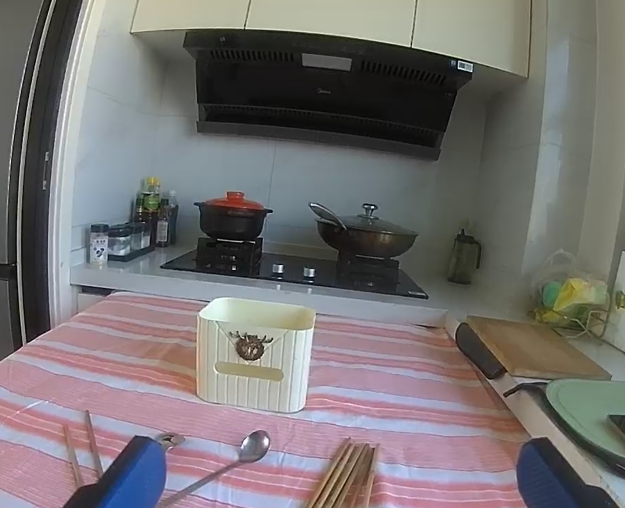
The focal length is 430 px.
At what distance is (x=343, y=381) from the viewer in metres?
0.683

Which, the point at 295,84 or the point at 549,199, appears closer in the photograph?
the point at 549,199

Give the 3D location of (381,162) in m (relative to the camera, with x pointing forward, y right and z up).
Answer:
(1.568, 0.255, 0.349)

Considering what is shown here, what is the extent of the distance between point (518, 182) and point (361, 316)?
653 mm

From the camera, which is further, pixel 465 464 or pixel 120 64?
pixel 120 64

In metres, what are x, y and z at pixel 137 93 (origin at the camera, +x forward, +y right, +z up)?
(1.320, -0.606, 0.570)

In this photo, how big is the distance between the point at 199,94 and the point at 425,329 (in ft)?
3.545

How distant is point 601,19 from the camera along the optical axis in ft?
3.167

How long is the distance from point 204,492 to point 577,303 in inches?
36.64

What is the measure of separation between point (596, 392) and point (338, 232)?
2.731 ft

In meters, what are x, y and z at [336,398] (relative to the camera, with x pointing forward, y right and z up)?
(0.622, 0.035, -0.219)

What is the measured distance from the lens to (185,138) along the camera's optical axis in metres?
1.569

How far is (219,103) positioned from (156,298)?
74.8 centimetres

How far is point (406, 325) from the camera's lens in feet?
3.424

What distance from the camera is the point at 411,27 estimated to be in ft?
3.745

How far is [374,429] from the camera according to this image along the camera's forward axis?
21.42 inches

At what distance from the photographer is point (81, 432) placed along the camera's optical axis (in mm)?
439

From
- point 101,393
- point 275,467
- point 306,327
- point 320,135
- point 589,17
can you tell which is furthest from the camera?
point 320,135

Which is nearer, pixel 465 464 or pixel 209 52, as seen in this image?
pixel 465 464

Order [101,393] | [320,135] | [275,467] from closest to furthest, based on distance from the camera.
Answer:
[275,467] < [101,393] < [320,135]

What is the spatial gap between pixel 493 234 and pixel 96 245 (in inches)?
48.88

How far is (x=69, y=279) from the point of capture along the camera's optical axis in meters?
1.051

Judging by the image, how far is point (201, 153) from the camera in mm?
1576
